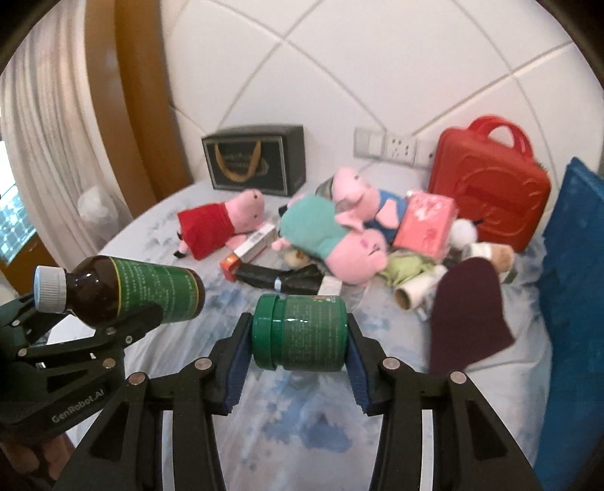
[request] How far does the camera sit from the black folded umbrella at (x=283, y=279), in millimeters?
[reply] 364 millimeters or so.
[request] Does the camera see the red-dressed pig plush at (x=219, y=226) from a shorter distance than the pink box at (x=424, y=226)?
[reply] no
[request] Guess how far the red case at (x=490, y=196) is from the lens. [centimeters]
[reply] I'd estimate 34.2 centimeters.
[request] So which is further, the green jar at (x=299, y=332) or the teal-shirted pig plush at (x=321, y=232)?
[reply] The teal-shirted pig plush, by depth.
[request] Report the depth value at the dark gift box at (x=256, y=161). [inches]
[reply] 21.4 inches from the camera.
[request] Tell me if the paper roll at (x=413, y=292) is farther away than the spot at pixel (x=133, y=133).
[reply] no
